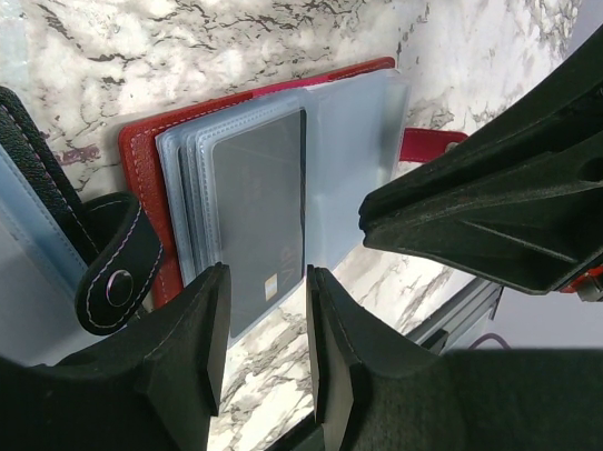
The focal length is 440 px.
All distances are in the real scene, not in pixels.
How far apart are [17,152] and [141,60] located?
0.046 meters

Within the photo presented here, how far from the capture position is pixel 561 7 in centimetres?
44.7

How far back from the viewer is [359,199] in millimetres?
231

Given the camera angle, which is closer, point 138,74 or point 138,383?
point 138,383

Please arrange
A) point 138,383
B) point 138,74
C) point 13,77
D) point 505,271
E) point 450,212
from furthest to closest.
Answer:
point 505,271, point 450,212, point 138,74, point 13,77, point 138,383

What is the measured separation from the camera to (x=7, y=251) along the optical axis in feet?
0.364

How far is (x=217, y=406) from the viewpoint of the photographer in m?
0.132

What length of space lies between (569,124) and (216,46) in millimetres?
128

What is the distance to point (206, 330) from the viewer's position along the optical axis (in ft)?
0.373

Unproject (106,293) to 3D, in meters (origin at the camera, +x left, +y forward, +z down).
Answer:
(0.050, 0.109, 0.017)

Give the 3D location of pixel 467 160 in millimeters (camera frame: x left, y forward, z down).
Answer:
(-63, 167, -25)

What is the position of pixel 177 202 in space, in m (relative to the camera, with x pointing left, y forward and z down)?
(0.042, 0.146, -0.008)

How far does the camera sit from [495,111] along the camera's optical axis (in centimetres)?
40.1

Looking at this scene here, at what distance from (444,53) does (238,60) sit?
177 mm

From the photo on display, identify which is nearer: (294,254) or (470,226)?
(470,226)

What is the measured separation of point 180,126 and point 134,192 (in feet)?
0.087

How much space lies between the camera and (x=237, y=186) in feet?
0.509

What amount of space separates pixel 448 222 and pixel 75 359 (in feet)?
0.450

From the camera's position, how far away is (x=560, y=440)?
0.101ft

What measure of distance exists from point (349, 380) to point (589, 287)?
0.155m

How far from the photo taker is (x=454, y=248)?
18.1 centimetres

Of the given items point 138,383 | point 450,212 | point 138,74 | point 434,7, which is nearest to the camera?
point 138,383

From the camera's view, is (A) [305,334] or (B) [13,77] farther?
(A) [305,334]
